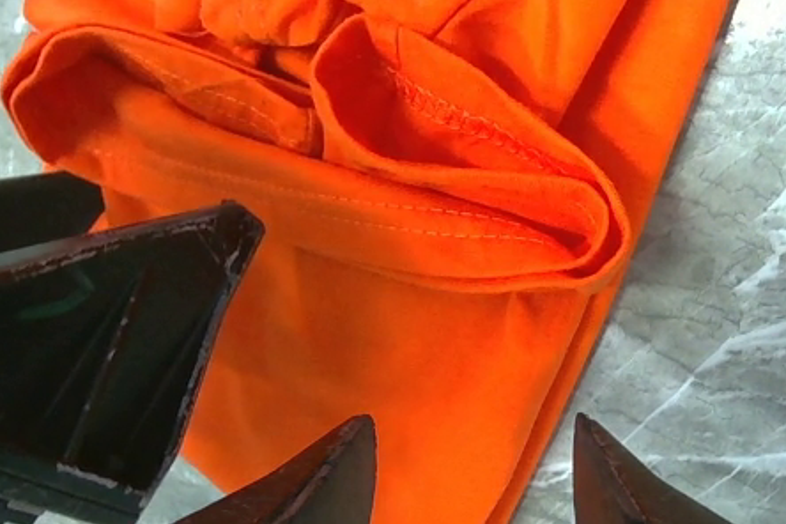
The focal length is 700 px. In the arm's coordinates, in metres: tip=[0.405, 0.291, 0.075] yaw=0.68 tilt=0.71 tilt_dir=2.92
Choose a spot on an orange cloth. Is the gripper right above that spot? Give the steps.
Orange cloth: at (443, 110)
Where the gripper would land: (555, 367)
Error right in the picture ≈ -0.024 m
Error up in the picture ≈ 0.066 m
Picture right, in the arm's axes = (cos(yaw), sin(yaw)) = (cos(0.68), sin(0.68)) = (0.778, 0.629)
Picture up, in the arm's axes = (-sin(yaw), cos(yaw)) = (-0.629, 0.778)
Move = error right × picture right + error up × picture up = -0.024 × (0.778, 0.629) + 0.066 × (-0.629, 0.778) = (-0.060, 0.036) m
New position = tip + move = (0.405, 0.291) + (-0.060, 0.036) = (0.345, 0.327) m
Distance to move = √((-0.060)² + 0.036²) = 0.070 m
Lined up (within 0.02 m)? 0.070 ≥ 0.02, so no
